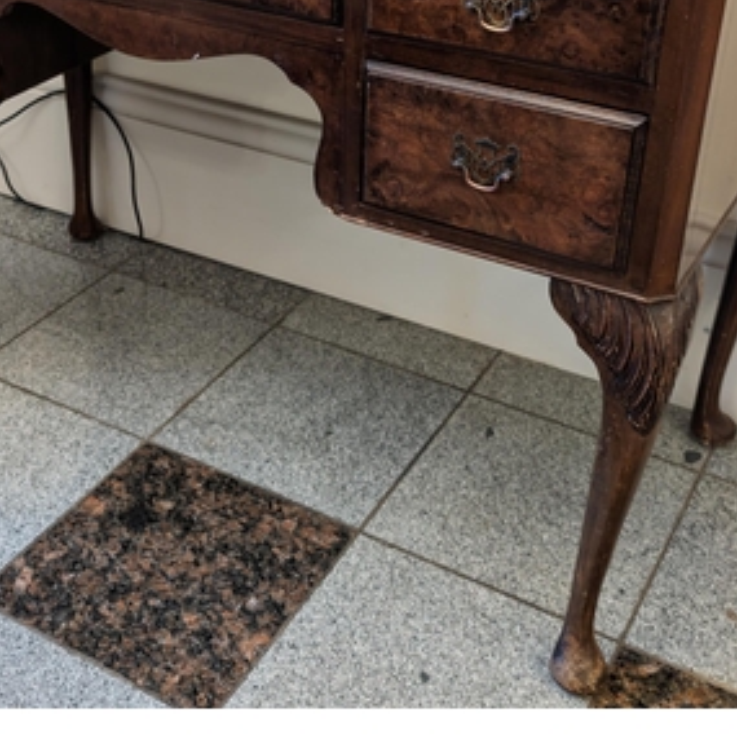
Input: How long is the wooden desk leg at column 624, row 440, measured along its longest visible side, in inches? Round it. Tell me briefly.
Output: Taking its longest dimension, the wooden desk leg at column 624, row 440 measures about 16 in.
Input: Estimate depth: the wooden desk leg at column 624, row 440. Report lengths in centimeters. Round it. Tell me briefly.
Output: The wooden desk leg at column 624, row 440 lies at roughly 196 cm from the camera.
